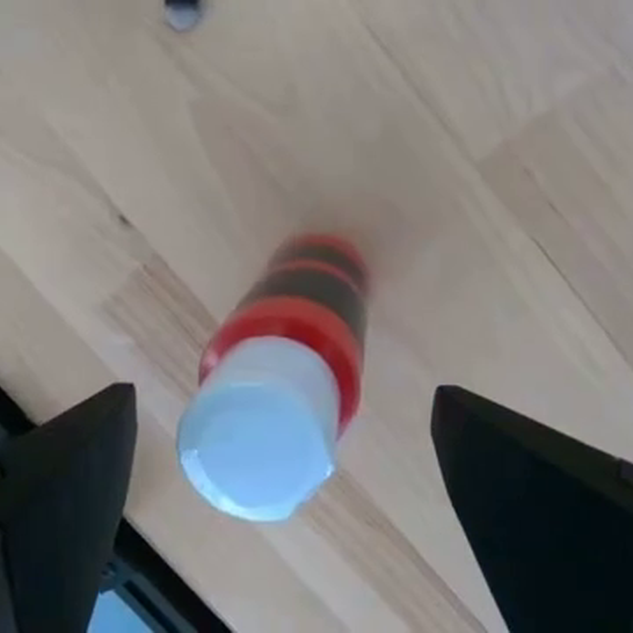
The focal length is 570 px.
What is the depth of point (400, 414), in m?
0.195
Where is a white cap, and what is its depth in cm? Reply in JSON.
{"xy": [257, 433], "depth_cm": 9.3}
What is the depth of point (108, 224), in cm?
19.7
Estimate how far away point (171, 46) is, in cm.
17.2
